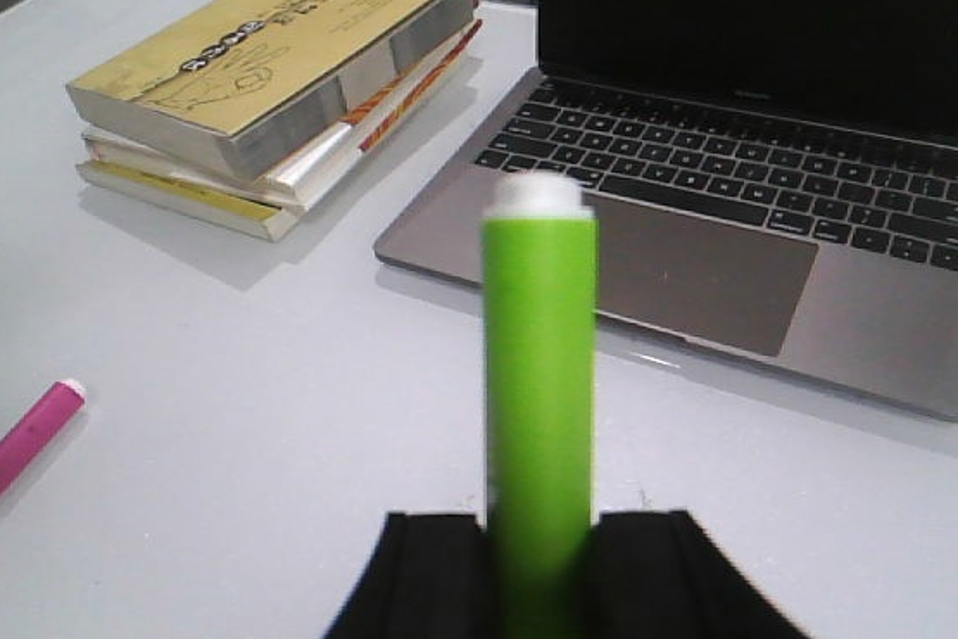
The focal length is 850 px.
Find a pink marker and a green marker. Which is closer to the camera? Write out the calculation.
Pink marker: at (59, 403), depth: about 39.1 cm
Green marker: at (539, 230), depth: about 10.1 cm
Depths: 10.1 < 39.1
Closer: green marker
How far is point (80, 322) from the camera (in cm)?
44.8
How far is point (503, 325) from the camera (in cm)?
10.5
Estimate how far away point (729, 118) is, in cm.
51.8
